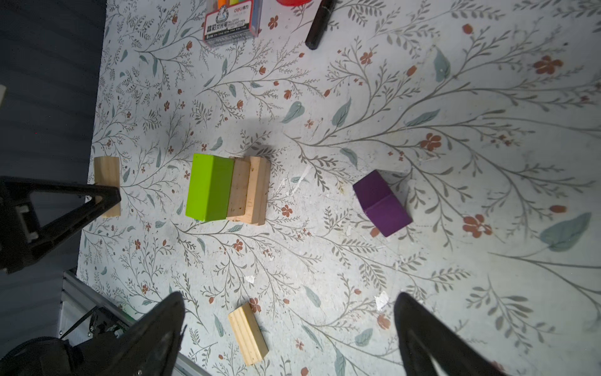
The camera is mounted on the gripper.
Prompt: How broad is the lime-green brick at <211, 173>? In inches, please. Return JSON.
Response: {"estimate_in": 1.5}

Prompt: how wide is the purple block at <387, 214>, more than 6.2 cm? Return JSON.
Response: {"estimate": false}

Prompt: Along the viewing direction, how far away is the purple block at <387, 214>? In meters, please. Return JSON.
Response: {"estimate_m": 0.191}

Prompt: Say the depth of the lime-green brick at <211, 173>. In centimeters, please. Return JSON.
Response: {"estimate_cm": 20.0}

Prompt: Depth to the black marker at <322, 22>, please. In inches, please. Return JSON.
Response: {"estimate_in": 9.4}

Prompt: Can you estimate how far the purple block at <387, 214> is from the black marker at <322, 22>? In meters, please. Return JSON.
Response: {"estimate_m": 0.209}

